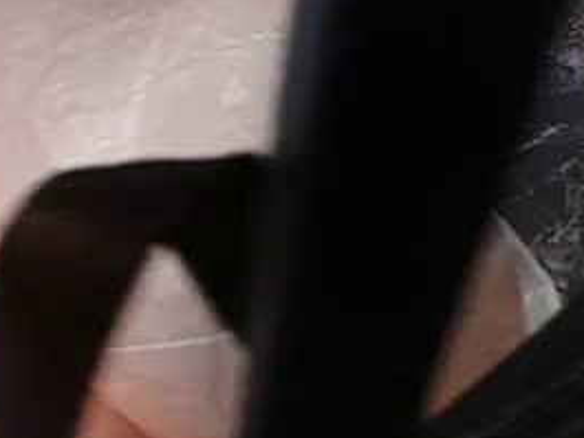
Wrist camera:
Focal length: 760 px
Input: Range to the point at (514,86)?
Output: The point at (514,86) is at a depth of 3.1 cm.
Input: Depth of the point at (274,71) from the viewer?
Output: Relative to the camera, the point at (274,71) sits at a depth of 12.4 cm.
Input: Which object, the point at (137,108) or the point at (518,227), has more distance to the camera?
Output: When the point at (137,108) and the point at (518,227) are compared by camera distance, the farther is the point at (518,227).
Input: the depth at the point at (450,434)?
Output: The distance between the lens and the point at (450,434) is 5.8 cm.
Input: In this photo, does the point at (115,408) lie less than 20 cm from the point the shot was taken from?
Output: yes
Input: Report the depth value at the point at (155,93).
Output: The camera sees the point at (155,93) at a depth of 12.5 cm.
